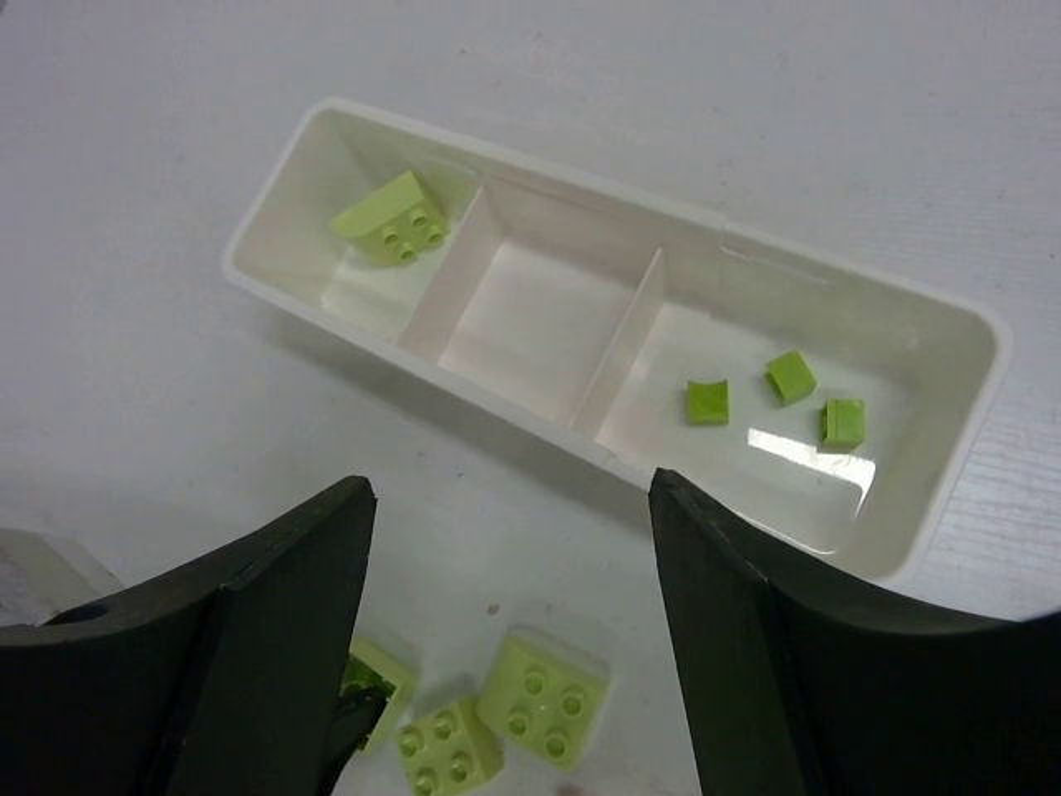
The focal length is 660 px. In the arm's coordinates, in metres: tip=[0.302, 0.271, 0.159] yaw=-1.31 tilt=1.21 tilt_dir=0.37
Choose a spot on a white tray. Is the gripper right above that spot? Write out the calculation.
White tray: at (581, 294)
Going straight down, the gripper lands at: (617, 547)
Offset right in the image: about -0.009 m
Offset up in the image: about 0.114 m
Image right, in the arm's axes = (cos(yaw), sin(yaw)) = (cos(-1.31), sin(-1.31)) = (0.258, -0.966)
Image up, in the arm's axes = (-sin(yaw), cos(yaw)) = (0.966, 0.258)
Move = offset right * image right + offset up * image up = -0.009 * (0.258, -0.966) + 0.114 * (0.966, 0.258) = (0.108, 0.038) m
Goal = tip + move = (0.302, 0.271) + (0.108, 0.038) = (0.410, 0.309) m
Length of the move = sqrt(0.108^2 + 0.038^2) = 0.114 m
Lined up (within 0.02 m)? 0.114 >= 0.02, so no
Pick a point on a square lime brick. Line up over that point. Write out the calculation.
Square lime brick: at (705, 398)
Going straight down, the gripper lands at: (617, 547)
Offset right in the image: about 0.042 m
Offset up in the image: about 0.056 m
Image right, in the arm's axes = (cos(yaw), sin(yaw)) = (cos(-1.31), sin(-1.31)) = (0.258, -0.966)
Image up, in the arm's axes = (-sin(yaw), cos(yaw)) = (0.966, 0.258)
Move = offset right * image right + offset up * image up = 0.042 * (0.258, -0.966) + 0.056 * (0.966, 0.258) = (0.065, -0.026) m
Goal = tip + move = (0.302, 0.271) + (0.065, -0.026) = (0.367, 0.245) m
Length of the move = sqrt(0.065^2 + (-0.026)^2) = 0.070 m
Lined up before the move (within 0.02 m)? 0.070 >= 0.02, so no
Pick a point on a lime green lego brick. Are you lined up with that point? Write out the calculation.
Lime green lego brick: at (539, 700)
Going straight down, the gripper lands at: (617, 547)
Offset right in the image: about -0.030 m
Offset up in the image: about -0.057 m
Image right, in the arm's axes = (cos(yaw), sin(yaw)) = (cos(-1.31), sin(-1.31)) = (0.258, -0.966)
Image up, in the arm's axes = (-sin(yaw), cos(yaw)) = (0.966, 0.258)
Move = offset right * image right + offset up * image up = -0.030 * (0.258, -0.966) + (-0.057) * (0.966, 0.258) = (-0.063, 0.014) m
Goal = tip + move = (0.302, 0.271) + (-0.063, 0.014) = (0.239, 0.285) m
Length of the move = sqrt((-0.063)^2 + 0.014^2) = 0.065 m
Lined up (within 0.02 m)? 0.065 >= 0.02, so no
